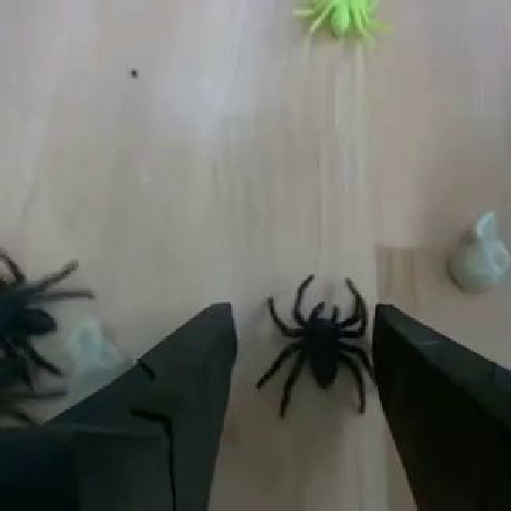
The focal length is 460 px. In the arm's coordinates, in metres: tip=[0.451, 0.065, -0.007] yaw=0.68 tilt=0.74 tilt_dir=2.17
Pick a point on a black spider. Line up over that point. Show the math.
Black spider: at (321, 332)
Going straight down, the gripper lands at: (311, 331)
Offset right in the picture ~ 0.003 m
Offset up in the picture ~ 0.000 m
Picture right, in the arm's axes = (cos(yaw), sin(yaw)) = (cos(0.68), sin(0.68)) = (0.778, 0.629)
Picture up, in the arm's axes = (-sin(yaw), cos(yaw)) = (-0.629, 0.778)
Move = offset right * picture right + offset up * picture up = 0.003 * (0.778, 0.629) + 0.000 * (-0.629, 0.778) = (0.002, 0.002) m
Target = tip + move = (0.451, 0.065) + (0.002, 0.002) = (0.453, 0.067) m
Distance to move = sqrt(0.002**2 + 0.002**2) = 0.003 m
Lined up already (within 0.02 m)? 0.003 < 0.02, so yes
